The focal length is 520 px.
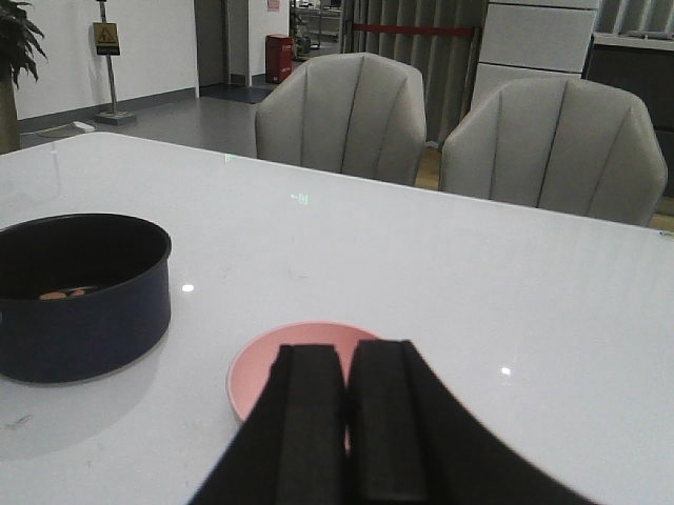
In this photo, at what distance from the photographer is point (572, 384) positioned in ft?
1.54

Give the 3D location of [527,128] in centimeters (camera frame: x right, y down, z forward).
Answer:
(44.4, -25.6, 119.8)

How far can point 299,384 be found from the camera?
0.09 meters

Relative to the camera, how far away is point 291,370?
0.326 feet

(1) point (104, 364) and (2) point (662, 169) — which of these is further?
(2) point (662, 169)

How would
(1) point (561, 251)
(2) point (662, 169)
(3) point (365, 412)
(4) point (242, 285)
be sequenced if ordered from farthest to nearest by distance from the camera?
(2) point (662, 169) > (1) point (561, 251) > (4) point (242, 285) > (3) point (365, 412)

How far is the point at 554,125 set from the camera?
1193 mm

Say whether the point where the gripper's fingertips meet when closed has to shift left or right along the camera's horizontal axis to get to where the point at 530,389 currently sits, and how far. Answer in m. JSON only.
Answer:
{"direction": "right", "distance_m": 0.169}

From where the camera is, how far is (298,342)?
42.5 centimetres

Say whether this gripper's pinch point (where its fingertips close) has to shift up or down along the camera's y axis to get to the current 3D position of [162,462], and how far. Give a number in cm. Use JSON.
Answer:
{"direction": "down", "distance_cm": 12.3}

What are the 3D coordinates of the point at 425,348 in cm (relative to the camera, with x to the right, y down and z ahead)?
(8.9, 10.5, 50.1)

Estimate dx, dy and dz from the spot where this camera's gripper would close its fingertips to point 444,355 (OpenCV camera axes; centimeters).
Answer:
(10.3, 7.7, 37.8)

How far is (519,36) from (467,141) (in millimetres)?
1653

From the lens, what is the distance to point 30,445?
0.37 metres

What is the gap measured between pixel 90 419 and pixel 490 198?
41.12 inches

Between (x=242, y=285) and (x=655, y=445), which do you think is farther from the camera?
(x=242, y=285)

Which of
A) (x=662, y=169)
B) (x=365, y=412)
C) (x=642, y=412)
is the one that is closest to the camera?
(x=365, y=412)

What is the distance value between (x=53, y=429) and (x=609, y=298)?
581 millimetres

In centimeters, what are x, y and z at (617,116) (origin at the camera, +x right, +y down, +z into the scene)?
(60.6, -26.5, 111.8)

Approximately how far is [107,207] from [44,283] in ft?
0.89

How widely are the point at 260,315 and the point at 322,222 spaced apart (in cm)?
26.2

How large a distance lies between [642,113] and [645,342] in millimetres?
752

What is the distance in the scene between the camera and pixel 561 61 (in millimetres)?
2470

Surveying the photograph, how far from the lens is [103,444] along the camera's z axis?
37.5 centimetres

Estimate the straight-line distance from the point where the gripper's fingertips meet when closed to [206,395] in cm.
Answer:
34.0

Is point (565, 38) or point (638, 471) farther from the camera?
point (565, 38)

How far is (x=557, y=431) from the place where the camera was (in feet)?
1.36
